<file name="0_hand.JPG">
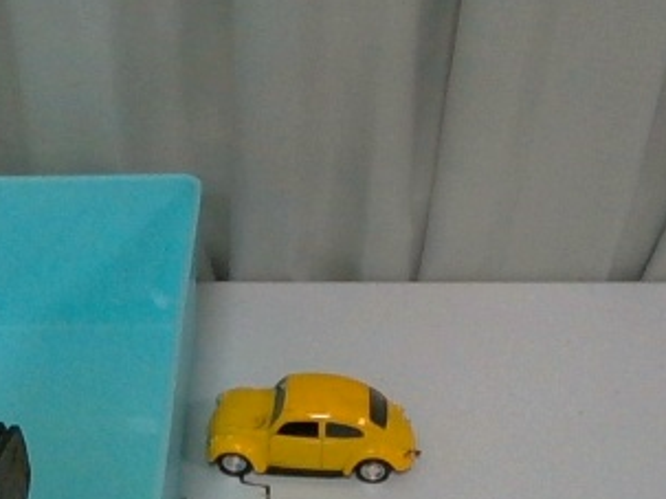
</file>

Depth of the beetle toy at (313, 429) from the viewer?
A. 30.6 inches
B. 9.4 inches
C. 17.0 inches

C

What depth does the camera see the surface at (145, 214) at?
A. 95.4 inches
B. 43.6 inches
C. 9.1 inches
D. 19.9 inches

D

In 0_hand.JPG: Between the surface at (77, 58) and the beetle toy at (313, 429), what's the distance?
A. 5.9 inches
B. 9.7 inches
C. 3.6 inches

B

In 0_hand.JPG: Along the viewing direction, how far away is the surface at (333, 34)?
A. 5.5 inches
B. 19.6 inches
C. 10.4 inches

B

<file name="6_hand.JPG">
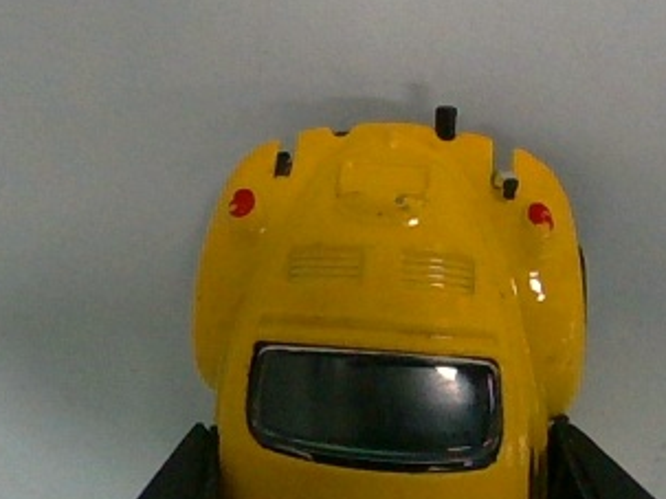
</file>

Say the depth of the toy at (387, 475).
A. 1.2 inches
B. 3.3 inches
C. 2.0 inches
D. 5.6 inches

B

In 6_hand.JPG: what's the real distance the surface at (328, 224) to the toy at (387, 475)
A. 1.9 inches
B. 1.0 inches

B

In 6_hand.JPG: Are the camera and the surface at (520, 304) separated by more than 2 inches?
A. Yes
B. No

A

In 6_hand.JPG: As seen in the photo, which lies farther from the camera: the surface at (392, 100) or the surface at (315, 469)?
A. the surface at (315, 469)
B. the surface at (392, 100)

B

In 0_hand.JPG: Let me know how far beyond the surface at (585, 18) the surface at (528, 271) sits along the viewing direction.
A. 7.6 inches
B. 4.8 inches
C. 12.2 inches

B

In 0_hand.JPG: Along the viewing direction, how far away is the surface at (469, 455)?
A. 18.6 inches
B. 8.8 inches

A

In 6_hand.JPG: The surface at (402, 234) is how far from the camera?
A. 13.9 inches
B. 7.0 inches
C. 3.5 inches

C

